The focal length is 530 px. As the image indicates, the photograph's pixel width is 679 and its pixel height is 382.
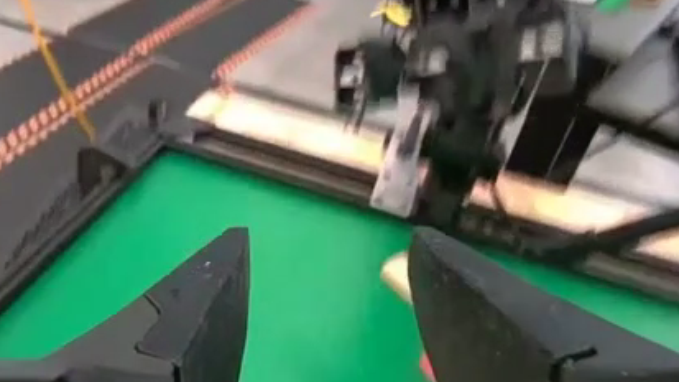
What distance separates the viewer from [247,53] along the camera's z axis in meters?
2.907

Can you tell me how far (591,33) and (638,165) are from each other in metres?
1.802

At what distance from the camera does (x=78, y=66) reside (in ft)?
8.230

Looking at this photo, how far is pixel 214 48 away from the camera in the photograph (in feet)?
9.525

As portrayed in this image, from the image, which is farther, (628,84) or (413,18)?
(628,84)

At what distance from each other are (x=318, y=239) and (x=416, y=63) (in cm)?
25.9

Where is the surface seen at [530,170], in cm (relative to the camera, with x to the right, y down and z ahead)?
(34.5, -3.9, 101.7)

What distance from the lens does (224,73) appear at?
8.823ft

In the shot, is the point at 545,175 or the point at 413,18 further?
the point at 545,175

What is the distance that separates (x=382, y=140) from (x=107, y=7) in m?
2.992

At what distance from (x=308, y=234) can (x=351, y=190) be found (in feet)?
0.297

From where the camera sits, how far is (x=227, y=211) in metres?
0.617

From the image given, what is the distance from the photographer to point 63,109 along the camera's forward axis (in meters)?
2.180

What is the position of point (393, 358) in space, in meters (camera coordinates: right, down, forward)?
(0.048, 0.153, 0.505)

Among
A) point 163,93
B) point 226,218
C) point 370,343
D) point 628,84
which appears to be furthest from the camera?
point 163,93

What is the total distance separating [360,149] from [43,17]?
2.921m

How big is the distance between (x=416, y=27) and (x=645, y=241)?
0.356 meters

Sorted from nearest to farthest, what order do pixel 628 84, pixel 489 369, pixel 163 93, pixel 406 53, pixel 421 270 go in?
pixel 489 369 → pixel 421 270 → pixel 406 53 → pixel 628 84 → pixel 163 93

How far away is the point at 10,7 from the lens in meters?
2.909

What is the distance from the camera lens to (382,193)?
26.09 inches

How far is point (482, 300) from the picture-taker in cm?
7.8

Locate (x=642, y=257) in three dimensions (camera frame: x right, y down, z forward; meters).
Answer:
(0.349, 0.076, 0.662)

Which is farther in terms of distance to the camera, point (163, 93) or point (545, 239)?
point (163, 93)
